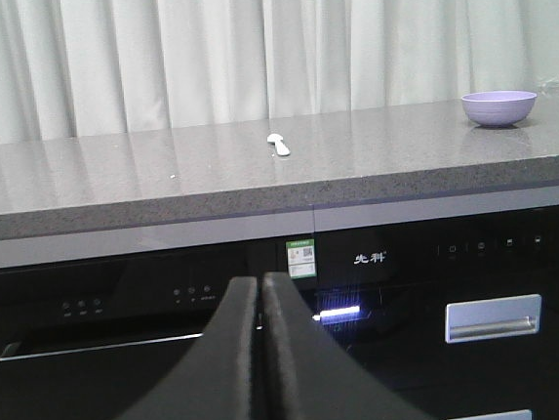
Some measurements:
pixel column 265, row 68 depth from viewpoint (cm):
128.3
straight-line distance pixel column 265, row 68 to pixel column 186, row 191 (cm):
66.8
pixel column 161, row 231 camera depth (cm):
73.3
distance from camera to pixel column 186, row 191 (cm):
72.5
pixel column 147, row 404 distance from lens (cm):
6.7
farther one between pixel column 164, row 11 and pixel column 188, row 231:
pixel column 164, row 11
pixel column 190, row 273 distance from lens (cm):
76.4
